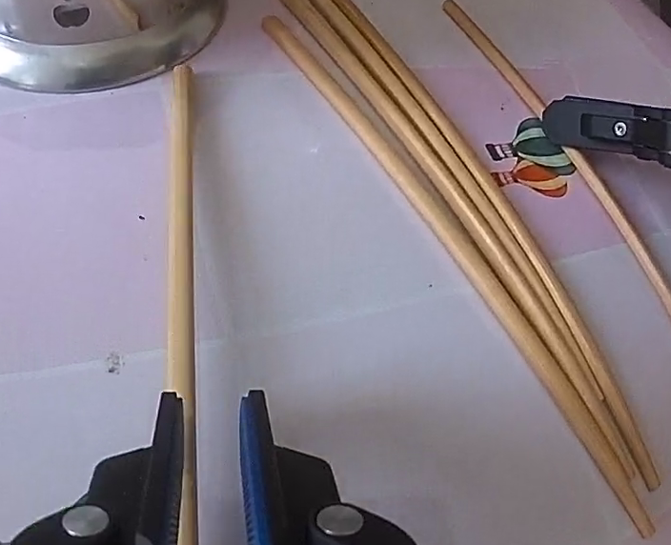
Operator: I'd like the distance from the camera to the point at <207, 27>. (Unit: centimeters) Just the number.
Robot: 21.2
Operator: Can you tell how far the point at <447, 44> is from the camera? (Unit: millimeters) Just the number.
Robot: 254
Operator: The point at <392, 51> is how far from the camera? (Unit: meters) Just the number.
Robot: 0.231
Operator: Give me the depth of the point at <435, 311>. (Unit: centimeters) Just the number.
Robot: 18.3
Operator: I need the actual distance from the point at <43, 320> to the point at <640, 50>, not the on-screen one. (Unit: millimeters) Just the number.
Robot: 357
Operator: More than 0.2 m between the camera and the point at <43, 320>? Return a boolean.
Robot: false
